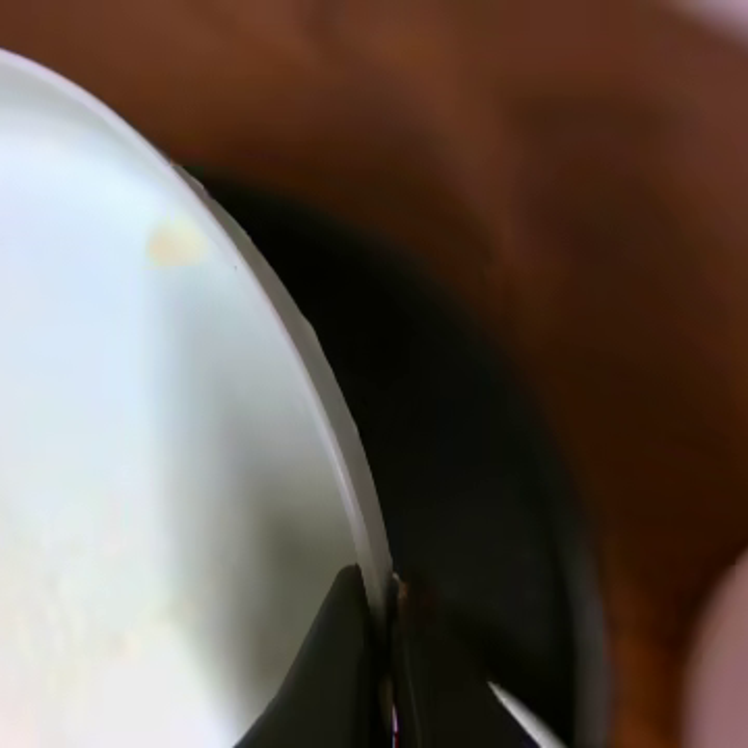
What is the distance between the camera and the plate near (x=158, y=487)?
That's 4.0 inches.
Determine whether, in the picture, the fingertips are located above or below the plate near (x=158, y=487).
The fingertips appear below the plate near (x=158, y=487) in the picture.
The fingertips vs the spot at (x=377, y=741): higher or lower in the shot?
The fingertips are higher in the shot.
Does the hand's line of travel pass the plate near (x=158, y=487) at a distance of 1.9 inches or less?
Yes.
